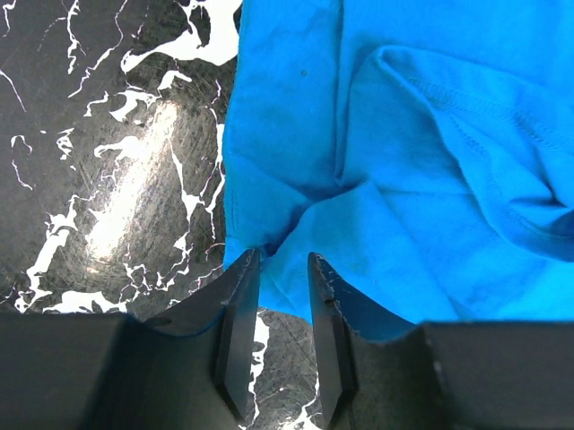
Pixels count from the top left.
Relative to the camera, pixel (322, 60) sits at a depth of 5.7 inches.
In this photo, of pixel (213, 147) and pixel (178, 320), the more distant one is pixel (213, 147).
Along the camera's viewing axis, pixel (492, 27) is 5.8 inches out.
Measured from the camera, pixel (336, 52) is 5.7 inches away.
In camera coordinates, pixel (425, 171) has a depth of 6.0 inches.
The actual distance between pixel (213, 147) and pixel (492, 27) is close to 5.1 inches.
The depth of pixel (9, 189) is 5.8 inches.
